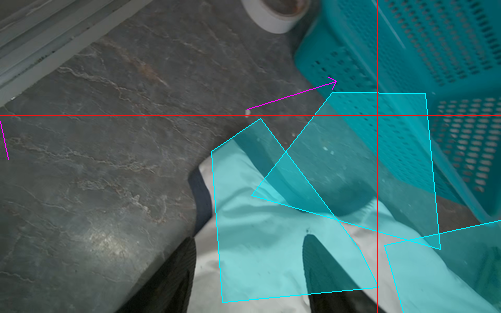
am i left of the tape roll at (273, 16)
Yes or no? Yes.
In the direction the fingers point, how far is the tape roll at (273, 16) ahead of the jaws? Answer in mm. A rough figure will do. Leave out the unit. 205
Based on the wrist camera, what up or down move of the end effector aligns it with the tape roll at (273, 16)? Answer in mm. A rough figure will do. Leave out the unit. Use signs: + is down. -130
